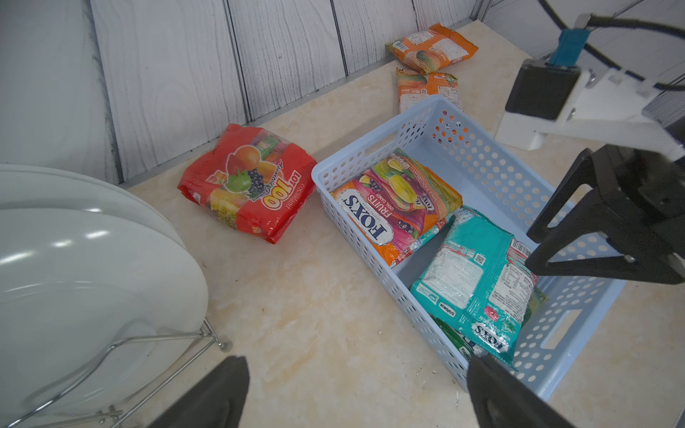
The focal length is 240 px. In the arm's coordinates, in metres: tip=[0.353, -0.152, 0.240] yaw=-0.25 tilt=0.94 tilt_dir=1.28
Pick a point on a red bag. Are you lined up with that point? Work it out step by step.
Red bag: pixel (245, 185)
Spot straight below the gripper: (340, 357)
Gap right in the image ≈ -0.133 m
Gap up in the image ≈ 0.198 m
Image right, in the arm's axes = (cos(yaw), sin(yaw)) = (cos(-0.25), sin(-0.25)) = (0.969, -0.247)
Image up, in the arm's axes = (-sin(yaw), cos(yaw)) = (0.247, 0.969)
Move = gap right × image right + gap up × image up = -0.133 × (0.969, -0.247) + 0.198 × (0.247, 0.969) = (-0.080, 0.225) m
Target = tip + move = (0.353, -0.152) + (-0.080, 0.225) = (0.273, 0.073) m
Distance to move = √((-0.080)² + 0.225²) = 0.239 m
Lined up (within 0.02 m)? 0.239 ≥ 0.02, so no
